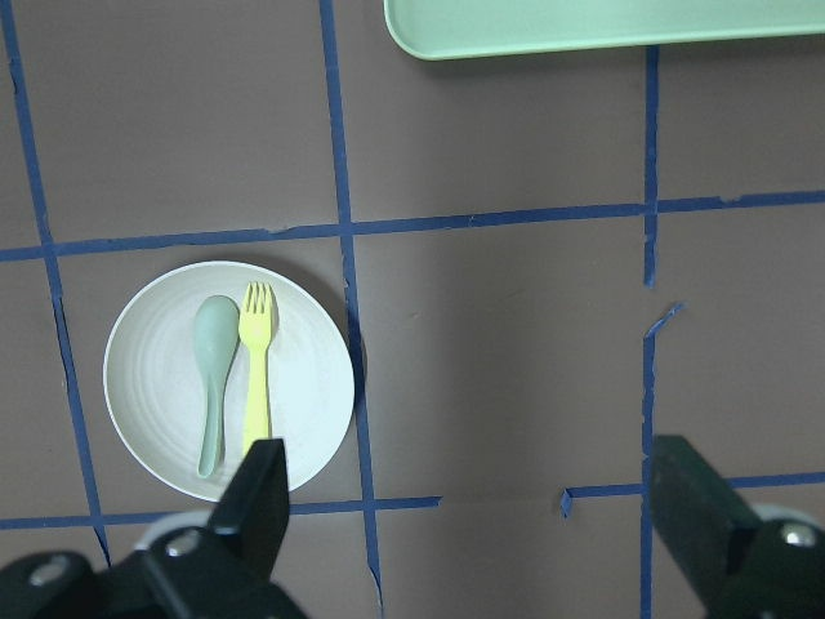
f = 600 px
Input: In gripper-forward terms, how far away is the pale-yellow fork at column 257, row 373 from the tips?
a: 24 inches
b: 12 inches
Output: b
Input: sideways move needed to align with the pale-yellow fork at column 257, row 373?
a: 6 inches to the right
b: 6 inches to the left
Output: b
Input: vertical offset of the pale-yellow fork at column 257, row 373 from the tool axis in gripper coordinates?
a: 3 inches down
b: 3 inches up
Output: a
